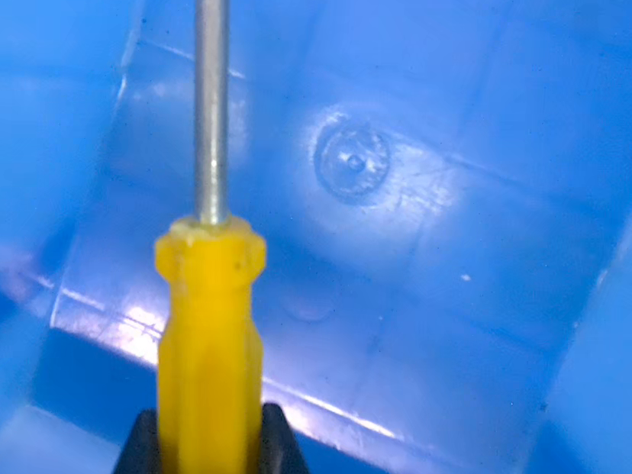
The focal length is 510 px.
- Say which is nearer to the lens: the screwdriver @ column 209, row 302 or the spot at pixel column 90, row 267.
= screwdriver @ column 209, row 302
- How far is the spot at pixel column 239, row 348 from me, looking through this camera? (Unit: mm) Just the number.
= 83
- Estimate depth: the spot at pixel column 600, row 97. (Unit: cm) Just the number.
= 13.6
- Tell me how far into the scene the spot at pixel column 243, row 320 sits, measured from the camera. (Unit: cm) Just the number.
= 8.4
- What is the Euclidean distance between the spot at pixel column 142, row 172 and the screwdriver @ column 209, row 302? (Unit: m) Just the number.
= 0.065
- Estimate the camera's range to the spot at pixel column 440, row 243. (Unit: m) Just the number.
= 0.143
